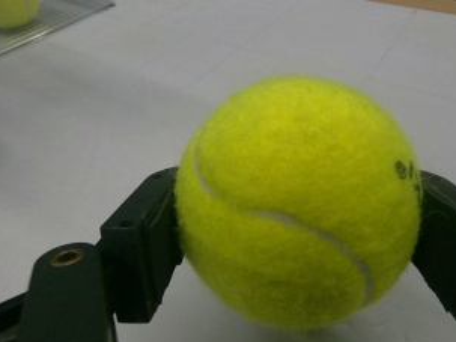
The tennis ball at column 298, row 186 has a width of 4.8 cm.
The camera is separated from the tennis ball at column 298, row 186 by 5.2 cm.
